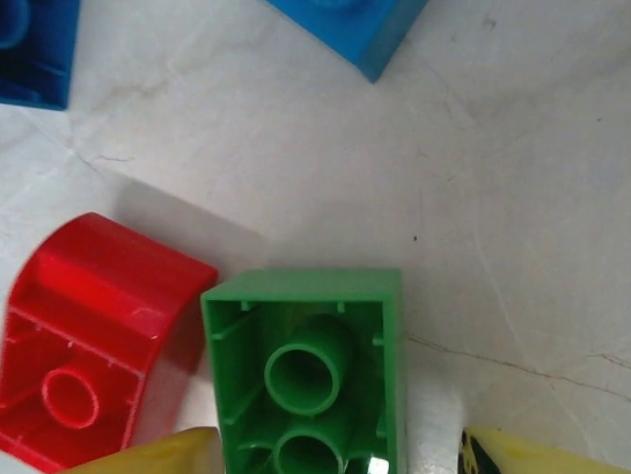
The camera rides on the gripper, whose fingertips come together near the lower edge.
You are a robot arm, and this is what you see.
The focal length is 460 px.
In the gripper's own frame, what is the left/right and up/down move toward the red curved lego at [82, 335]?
0.048m left and 0.026m up
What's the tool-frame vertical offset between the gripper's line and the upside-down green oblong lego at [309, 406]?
0.017m up
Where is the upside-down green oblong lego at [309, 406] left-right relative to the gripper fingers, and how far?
0.006m left
